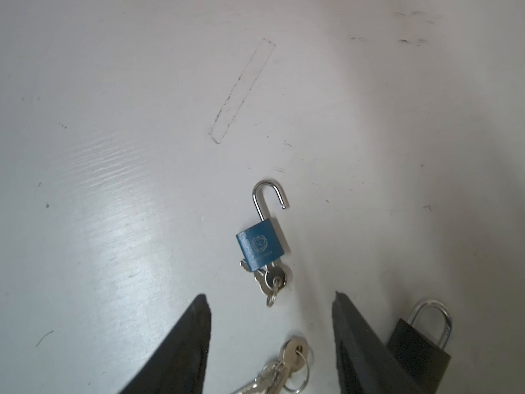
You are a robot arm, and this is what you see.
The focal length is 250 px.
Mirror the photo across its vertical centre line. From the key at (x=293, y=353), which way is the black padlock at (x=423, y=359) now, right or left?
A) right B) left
B
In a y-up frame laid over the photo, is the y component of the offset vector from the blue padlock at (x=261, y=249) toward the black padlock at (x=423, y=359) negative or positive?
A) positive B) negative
B
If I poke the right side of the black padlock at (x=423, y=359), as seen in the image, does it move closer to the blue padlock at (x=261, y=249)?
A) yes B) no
A
